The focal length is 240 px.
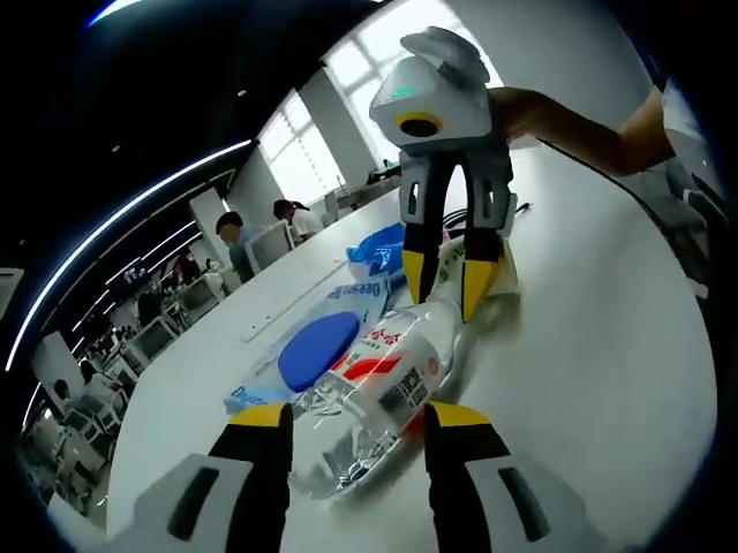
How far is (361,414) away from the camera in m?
0.116

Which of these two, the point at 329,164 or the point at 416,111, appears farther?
the point at 329,164

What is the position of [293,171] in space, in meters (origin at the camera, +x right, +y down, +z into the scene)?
(-1.260, -2.127, 3.806)

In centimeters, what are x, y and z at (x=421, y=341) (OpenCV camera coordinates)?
(3.4, 3.0, 14.0)

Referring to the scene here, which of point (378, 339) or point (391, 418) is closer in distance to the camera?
point (391, 418)

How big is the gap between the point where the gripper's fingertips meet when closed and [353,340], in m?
0.129

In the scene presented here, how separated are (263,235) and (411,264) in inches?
64.17

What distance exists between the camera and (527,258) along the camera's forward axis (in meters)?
0.235

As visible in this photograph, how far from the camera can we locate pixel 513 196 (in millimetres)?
134

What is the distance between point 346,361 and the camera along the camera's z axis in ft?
0.473

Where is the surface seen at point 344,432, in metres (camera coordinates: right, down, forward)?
(-0.011, 0.074, 0.112)

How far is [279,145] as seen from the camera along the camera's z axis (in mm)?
3654

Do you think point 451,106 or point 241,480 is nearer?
point 241,480

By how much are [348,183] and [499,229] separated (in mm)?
3302

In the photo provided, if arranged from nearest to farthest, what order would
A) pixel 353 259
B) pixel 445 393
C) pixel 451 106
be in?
pixel 451 106 < pixel 445 393 < pixel 353 259

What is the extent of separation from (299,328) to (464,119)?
27.6 centimetres

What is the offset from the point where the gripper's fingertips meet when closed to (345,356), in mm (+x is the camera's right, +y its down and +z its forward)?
(-10, -9, 26)

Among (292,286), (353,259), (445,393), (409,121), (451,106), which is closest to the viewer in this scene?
(451,106)

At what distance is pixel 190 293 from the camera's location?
2263mm

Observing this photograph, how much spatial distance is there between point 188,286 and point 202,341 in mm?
2325

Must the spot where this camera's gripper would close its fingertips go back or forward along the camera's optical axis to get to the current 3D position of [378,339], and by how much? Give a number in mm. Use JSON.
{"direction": "forward", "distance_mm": 24}

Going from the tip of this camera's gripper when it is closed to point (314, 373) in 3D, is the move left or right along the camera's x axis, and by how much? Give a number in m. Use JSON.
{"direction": "left", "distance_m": 0.045}

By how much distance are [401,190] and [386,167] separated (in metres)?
2.349

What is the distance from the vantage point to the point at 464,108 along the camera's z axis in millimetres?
97

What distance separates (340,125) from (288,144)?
1406 mm

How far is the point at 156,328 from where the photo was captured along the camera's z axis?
169.4 cm

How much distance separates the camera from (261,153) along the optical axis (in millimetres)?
3985
